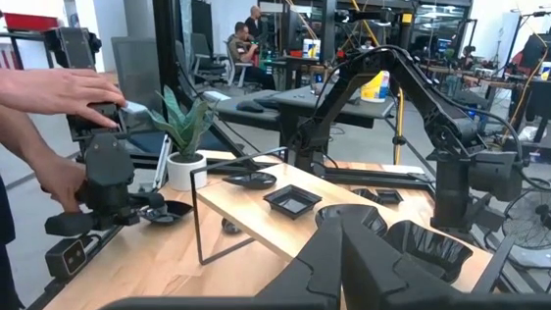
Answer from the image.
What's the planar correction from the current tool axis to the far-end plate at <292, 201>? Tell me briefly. You'd move 3.7 cm to the left and 13.9 cm down.
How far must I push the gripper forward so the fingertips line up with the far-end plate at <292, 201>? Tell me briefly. Looks like 31.9 cm.
